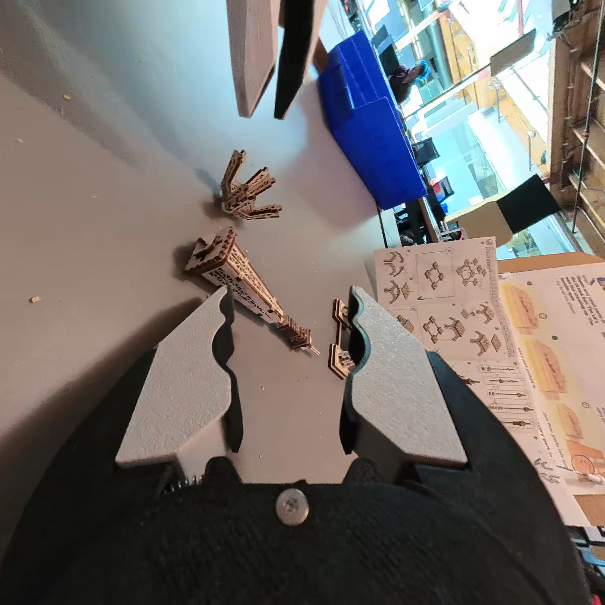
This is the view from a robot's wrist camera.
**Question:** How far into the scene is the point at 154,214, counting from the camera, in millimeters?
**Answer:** 148

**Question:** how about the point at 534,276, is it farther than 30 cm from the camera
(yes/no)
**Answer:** yes

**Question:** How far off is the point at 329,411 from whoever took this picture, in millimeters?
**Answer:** 227

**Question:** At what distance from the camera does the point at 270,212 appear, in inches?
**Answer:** 7.9

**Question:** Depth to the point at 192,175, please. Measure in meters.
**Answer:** 0.183

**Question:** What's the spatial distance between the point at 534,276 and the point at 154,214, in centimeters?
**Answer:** 51.6

